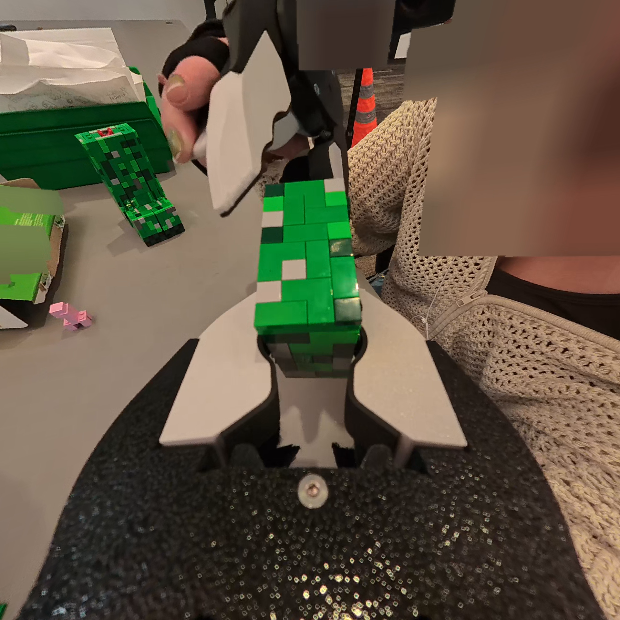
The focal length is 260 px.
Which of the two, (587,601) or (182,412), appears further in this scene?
(182,412)

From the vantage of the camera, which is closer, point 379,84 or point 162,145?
point 162,145

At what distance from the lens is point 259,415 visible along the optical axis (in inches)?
2.72

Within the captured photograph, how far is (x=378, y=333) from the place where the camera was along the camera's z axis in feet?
0.317

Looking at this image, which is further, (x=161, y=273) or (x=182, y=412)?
(x=161, y=273)

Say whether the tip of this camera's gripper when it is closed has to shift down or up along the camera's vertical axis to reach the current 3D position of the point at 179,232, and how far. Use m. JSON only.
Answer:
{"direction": "up", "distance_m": 0.126}

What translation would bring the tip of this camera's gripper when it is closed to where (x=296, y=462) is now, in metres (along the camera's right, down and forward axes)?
(-0.014, 0.164, 0.120)

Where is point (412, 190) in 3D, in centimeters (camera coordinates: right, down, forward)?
(13.2, -15.4, 33.5)

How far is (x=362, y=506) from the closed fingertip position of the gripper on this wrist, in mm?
107

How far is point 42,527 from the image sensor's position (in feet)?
0.741

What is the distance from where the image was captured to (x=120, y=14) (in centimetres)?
260.6

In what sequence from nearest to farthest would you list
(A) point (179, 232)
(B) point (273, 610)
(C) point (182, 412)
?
(B) point (273, 610)
(C) point (182, 412)
(A) point (179, 232)

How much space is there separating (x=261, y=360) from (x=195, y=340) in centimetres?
2.7

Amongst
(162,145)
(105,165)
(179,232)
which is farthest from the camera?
(162,145)

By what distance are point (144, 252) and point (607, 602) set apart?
573 mm

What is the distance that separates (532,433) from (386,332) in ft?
0.765

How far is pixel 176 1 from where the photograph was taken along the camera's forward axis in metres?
2.680

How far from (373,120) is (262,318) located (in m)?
2.042

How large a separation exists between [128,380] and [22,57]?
18.40 inches

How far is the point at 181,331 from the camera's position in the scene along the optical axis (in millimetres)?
344

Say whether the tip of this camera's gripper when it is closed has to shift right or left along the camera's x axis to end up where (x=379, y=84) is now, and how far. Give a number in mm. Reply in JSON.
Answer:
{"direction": "right", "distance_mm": 790}

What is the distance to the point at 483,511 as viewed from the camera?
0.050 meters

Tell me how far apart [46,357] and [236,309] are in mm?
357

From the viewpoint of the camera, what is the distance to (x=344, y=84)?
2.776 metres

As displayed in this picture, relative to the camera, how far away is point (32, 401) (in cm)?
28.5

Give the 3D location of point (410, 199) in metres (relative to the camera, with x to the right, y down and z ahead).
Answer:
(0.133, -0.145, 0.343)

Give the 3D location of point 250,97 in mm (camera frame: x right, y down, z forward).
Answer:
(-25, -89, 109)
